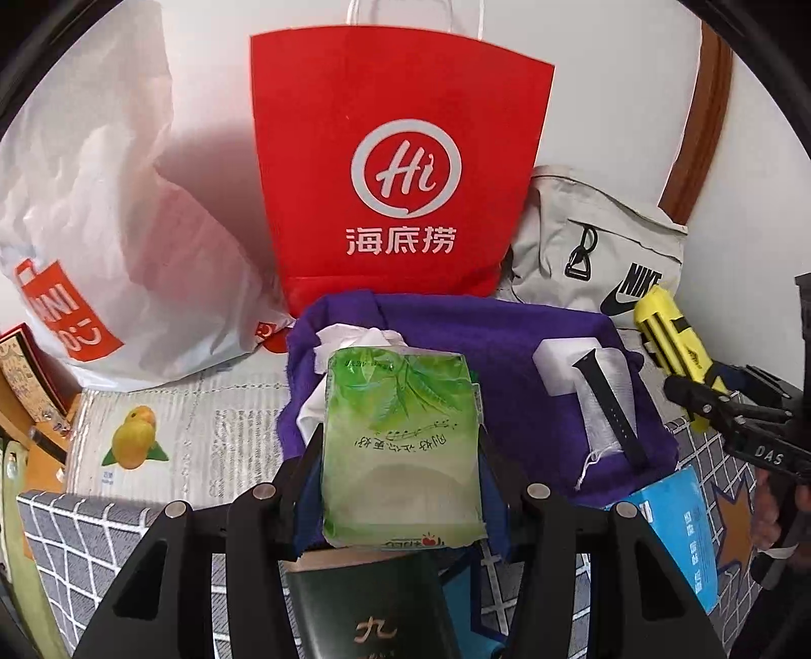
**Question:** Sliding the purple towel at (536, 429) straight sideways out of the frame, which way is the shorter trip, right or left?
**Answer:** right

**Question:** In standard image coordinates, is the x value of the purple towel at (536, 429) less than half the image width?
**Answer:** no

